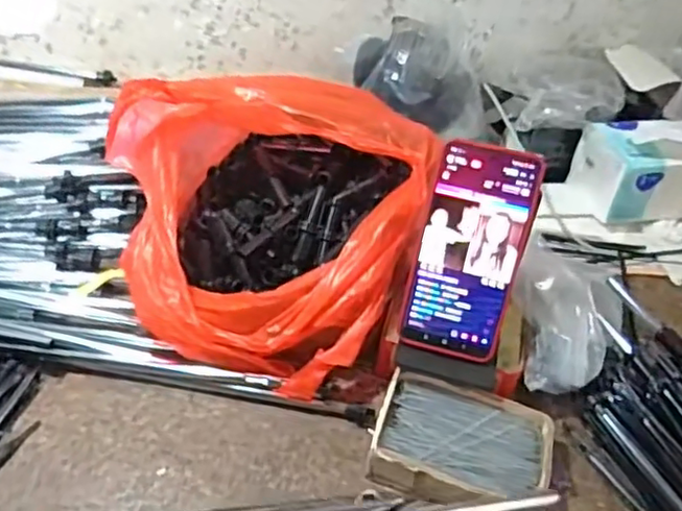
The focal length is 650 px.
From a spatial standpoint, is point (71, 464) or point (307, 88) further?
point (307, 88)

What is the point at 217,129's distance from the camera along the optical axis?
2.012 feet

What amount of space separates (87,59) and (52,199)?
9.11 inches

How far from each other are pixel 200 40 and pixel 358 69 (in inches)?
7.56

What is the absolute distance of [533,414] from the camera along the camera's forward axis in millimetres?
519

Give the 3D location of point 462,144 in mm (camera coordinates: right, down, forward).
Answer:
(90, -83, 485)

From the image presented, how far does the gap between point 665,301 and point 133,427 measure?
0.54 metres

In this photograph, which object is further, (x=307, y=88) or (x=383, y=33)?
(x=383, y=33)

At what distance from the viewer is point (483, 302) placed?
50.4 cm

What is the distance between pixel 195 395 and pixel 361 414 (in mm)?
140

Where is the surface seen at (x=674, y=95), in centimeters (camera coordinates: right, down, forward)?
(40.5, -19.5, 79.2)

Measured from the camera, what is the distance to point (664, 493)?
1.646ft

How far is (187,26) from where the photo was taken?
75.7 cm

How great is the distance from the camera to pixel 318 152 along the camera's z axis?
0.63 metres

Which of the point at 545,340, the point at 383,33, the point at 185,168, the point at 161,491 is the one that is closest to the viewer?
the point at 161,491

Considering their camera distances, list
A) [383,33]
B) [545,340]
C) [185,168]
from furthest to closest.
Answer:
[383,33] > [185,168] > [545,340]

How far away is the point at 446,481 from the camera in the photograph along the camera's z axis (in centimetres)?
46.4

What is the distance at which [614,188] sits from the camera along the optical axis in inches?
27.03

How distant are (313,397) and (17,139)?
17.87 inches

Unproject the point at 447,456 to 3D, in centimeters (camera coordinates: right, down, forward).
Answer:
(7.9, 15.0, 48.6)

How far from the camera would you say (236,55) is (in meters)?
0.79

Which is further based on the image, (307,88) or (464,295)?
(307,88)

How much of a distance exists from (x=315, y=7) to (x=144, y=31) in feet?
0.66
